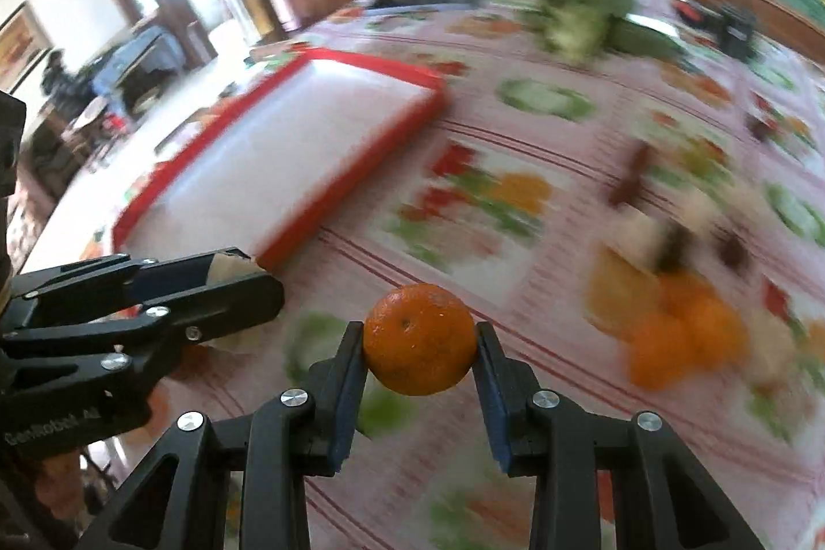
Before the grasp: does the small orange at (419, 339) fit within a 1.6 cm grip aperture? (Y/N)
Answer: N.
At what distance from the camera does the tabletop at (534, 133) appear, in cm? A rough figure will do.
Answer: About 24 cm.
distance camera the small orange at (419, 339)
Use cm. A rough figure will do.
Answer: About 10 cm.
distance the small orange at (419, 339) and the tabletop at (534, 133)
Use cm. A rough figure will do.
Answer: About 19 cm.
